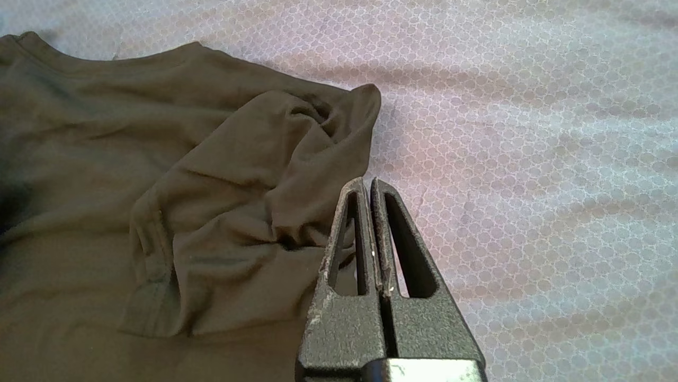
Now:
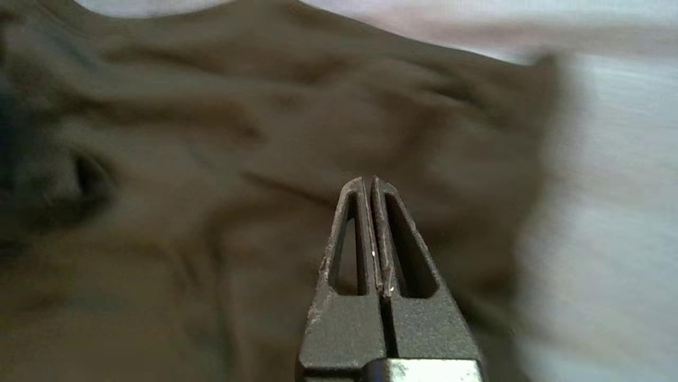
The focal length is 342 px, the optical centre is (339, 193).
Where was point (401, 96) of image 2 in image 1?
[277, 114]
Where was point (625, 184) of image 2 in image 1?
[413, 164]
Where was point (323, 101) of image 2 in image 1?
[229, 119]
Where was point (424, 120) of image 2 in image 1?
[290, 129]
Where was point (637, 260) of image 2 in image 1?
[416, 208]
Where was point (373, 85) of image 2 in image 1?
[260, 108]
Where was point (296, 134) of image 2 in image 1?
[212, 141]
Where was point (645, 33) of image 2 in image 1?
[426, 72]
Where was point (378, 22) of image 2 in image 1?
[272, 64]
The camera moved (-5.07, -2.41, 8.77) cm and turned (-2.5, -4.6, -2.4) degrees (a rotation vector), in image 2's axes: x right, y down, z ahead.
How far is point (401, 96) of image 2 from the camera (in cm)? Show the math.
Match in image 1: (277, 114)
Lens distortion: small
Corrected for the turn = (277, 114) rotated by (2.5, 4.6, 2.4) degrees = (308, 97)
Shift in x = 308 - 401 = -93 px
Pixels from centre = 308 - 339 = -31 px
Depth = (focal length * move right - pixels from centre * move ahead) / shift = (342 * (-5.07) - (-31) * 8.77) / (-93) = (-1733.94 - (-271.87)) / (-93) = -1462.07 / (-93) = 15.7 cm
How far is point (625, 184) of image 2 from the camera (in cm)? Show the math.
Match in image 1: (413, 164)
Lens distortion: small
Corrected for the turn = (413, 164) rotated by (2.5, 4.6, 2.4) degrees = (444, 152)
Shift in x = 444 - 625 = -181 px
Pixels from centre = 444 - 339 = 105 px
Depth = (focal length * move right - pixels from centre * move ahead) / shift = (342 * (-5.07) - 105 * 8.77) / (-181) = (-1733.94 - 920.85) / (-181) = -2654.79 / (-181) = 14.7 cm
